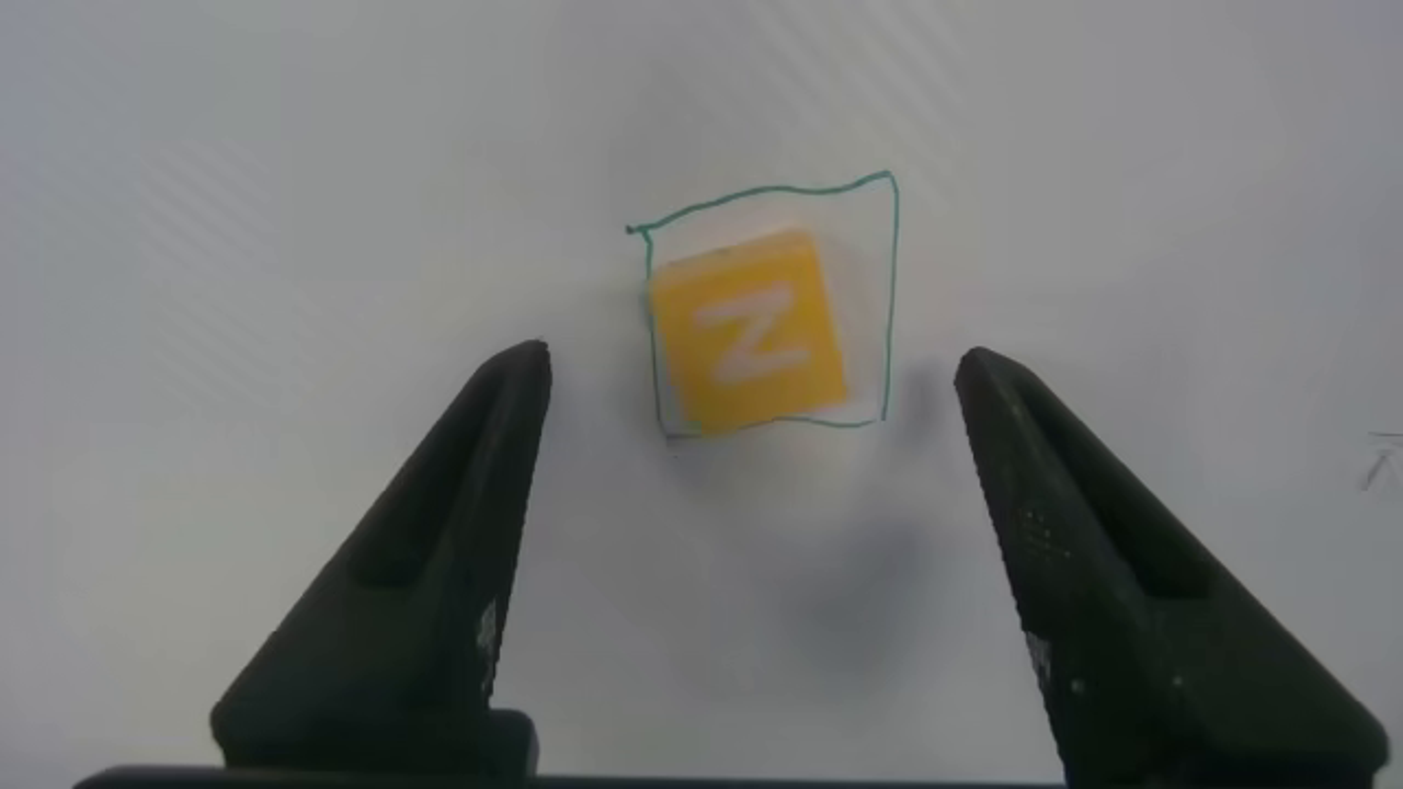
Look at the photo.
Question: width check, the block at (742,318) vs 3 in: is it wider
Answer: nope

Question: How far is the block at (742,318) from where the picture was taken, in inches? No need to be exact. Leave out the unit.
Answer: 5

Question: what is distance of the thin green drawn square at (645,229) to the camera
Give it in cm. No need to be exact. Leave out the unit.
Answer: 13

